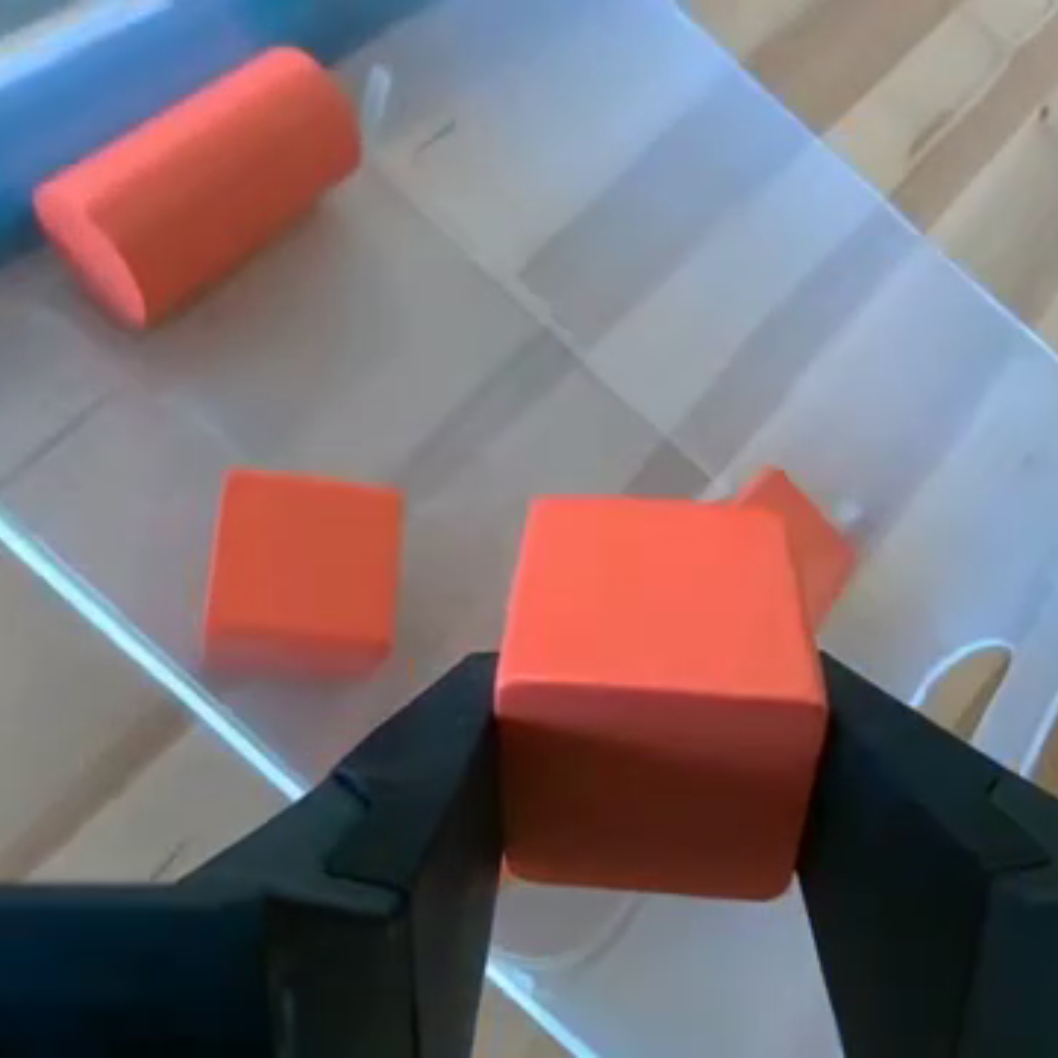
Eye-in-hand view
What does the red cube measure across? 0.030 meters
How much does the red cube measure along its longest side? 0.042 meters
Of the red cube and the cylinder, which is a longer way from the camera? The cylinder
